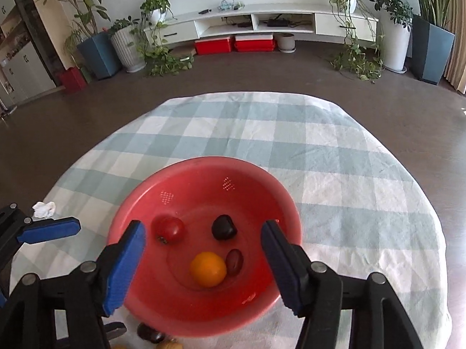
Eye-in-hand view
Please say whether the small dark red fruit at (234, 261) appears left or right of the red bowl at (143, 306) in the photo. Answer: Right
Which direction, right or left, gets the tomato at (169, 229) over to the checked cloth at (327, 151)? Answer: Right
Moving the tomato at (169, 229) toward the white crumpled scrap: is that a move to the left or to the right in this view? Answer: Left
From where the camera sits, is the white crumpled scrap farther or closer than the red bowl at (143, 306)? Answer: Farther
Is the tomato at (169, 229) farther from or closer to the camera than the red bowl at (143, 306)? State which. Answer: Farther
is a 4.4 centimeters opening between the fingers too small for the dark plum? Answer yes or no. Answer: No
